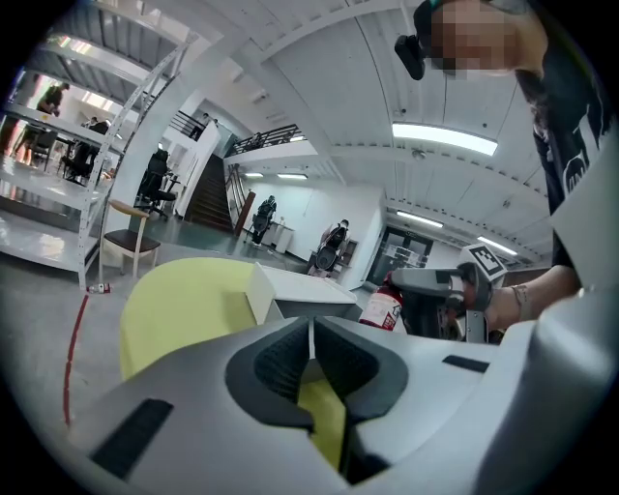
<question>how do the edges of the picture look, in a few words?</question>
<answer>dark, with a curved fisheye border</answer>
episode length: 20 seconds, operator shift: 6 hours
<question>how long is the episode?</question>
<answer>the episode is 20 seconds long.</answer>
<question>how about the bottle @ (383,307), is it farther than 0.19m from the camera</question>
<answer>Nope</answer>
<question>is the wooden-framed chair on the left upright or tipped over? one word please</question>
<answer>upright</answer>
<question>what's the real distance the bottle @ (383,307) to the point @ (295,290)</question>
<answer>0.16m</answer>
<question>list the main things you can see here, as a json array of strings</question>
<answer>["yellow-green table", "gripper jaws", "wooden-framed chair", "office chair", "staircase", "metal shelving", "ceiling lights", "person with blurred face", "bottle with red and white label", "black and white marker"]</answer>
